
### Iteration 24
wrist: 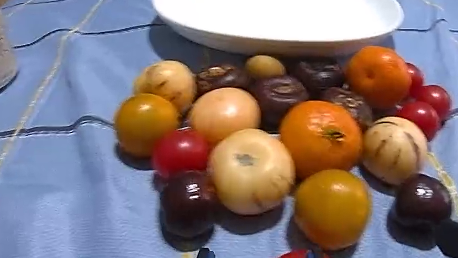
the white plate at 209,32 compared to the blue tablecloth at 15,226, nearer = the blue tablecloth

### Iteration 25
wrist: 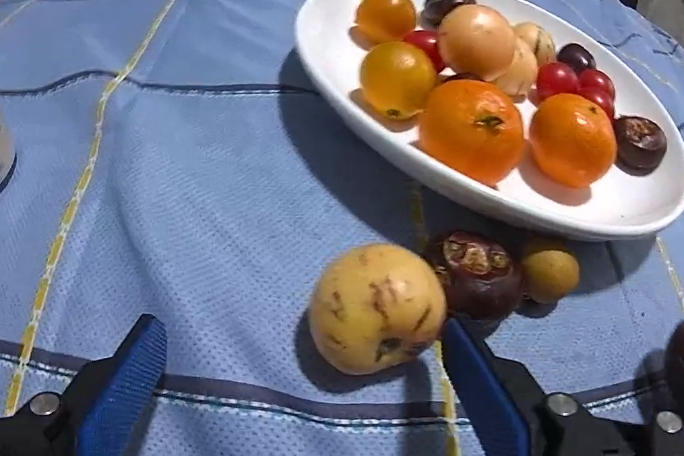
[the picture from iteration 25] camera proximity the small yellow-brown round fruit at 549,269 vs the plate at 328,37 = the small yellow-brown round fruit
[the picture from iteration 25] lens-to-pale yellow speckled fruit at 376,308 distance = 11 cm
